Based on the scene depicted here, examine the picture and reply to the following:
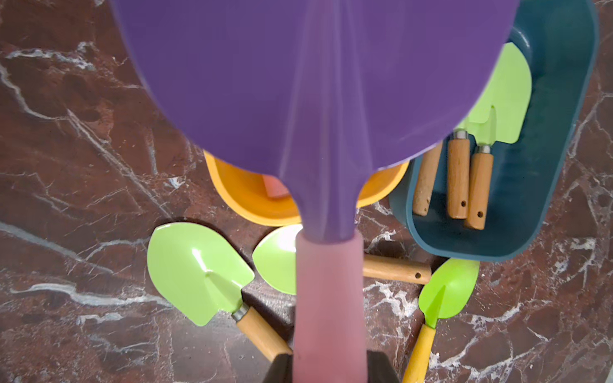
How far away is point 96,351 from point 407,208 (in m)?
0.32

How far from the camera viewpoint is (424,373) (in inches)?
12.88

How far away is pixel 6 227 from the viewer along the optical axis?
254 millimetres

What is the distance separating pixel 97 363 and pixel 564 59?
549 mm

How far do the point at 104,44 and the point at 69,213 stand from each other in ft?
0.45

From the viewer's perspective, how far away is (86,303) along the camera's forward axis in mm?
274

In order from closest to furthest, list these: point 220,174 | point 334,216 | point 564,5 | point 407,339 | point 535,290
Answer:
point 334,216, point 220,174, point 564,5, point 407,339, point 535,290

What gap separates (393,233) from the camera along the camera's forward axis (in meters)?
0.32

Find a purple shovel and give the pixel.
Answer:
[313, 69]

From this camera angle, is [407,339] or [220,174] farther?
[407,339]

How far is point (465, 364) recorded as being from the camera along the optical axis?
1.230 ft

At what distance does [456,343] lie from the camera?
0.36 m

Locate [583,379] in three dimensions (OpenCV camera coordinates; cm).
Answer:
(48.8, 31.0, 43.3)

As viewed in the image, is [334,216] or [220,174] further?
[220,174]

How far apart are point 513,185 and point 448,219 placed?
3.21 inches

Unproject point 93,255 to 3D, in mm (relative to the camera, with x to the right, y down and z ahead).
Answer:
(-191, 55, 268)

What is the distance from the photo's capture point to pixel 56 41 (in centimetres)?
24.1

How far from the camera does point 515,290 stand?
370 millimetres
